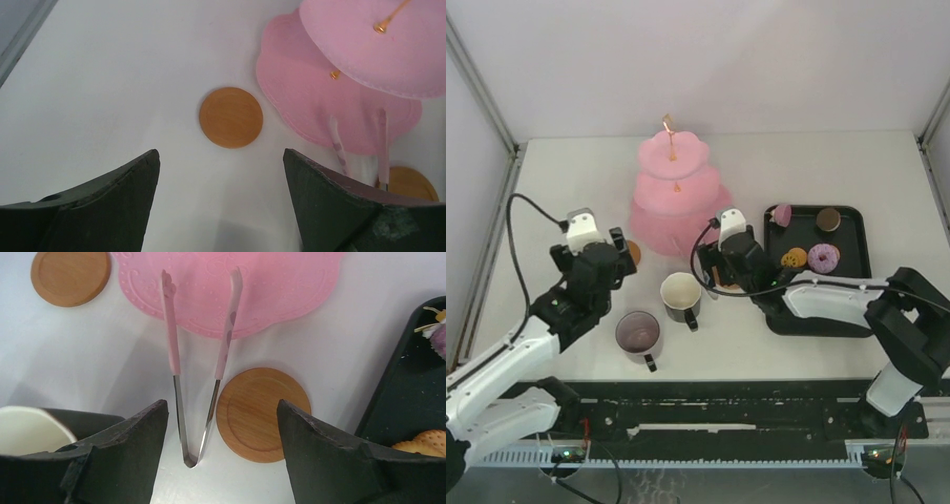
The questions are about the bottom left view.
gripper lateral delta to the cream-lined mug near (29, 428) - 0.12m left
